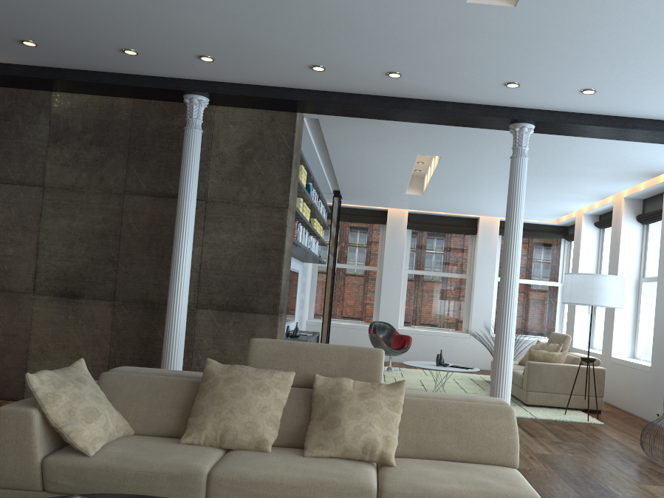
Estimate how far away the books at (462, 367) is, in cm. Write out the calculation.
Opposite edges: (450, 365), (473, 369)
Real size ≈ 30.8 cm
Size in pixels = √((473 − 450)² + (369 − 365)²) = 23 px
Focal length ≈ 650 px
Distance from the camera = focal length × real size / size in pixels = 650 × 30.8 / 23 = 870.4 cm
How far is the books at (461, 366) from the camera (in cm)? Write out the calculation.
Opposite edges: (450, 365), (471, 369)
Real size ≈ 29.1 cm
Size in pixels = √((471 − 450)² + (369 − 365)²) = 21 px
Distance from the camera = focal length × real size / size in pixels = 650 × 29.1 / 21 = 900.7 cm
